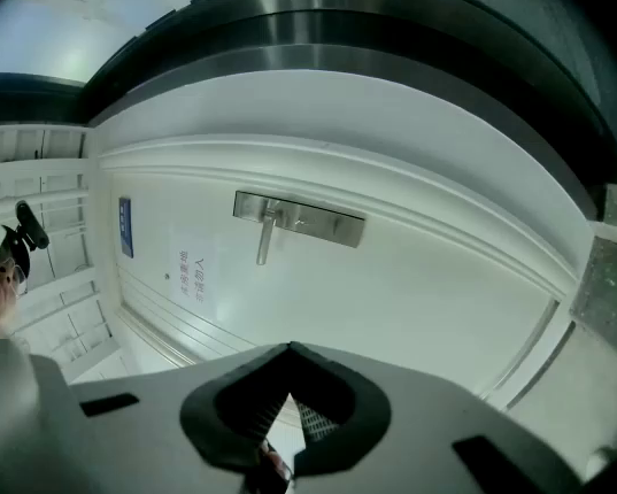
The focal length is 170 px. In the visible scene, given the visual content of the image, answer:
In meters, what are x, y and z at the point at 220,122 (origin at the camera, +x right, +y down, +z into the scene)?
(-0.221, -0.330, 0.369)

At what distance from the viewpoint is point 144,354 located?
2.442 ft

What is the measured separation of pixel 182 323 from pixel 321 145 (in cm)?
85.6

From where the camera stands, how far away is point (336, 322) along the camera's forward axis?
46.5cm

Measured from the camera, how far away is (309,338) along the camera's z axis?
1.608ft

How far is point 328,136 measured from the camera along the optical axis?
1.108 feet

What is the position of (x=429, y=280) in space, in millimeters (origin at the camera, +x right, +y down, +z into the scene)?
(304, 80, 389)

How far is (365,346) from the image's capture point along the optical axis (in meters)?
0.459

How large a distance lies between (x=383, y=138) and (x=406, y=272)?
30.7 cm

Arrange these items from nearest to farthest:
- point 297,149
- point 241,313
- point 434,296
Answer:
point 297,149 < point 434,296 < point 241,313

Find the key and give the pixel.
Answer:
(264, 475)

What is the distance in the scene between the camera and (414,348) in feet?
1.412

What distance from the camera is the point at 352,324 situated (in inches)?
17.96

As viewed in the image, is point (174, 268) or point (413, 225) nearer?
point (413, 225)

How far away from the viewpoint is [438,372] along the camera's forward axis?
0.432m

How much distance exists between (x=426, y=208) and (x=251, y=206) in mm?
408

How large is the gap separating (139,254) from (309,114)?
2.866 ft

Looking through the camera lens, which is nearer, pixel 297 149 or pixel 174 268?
pixel 297 149
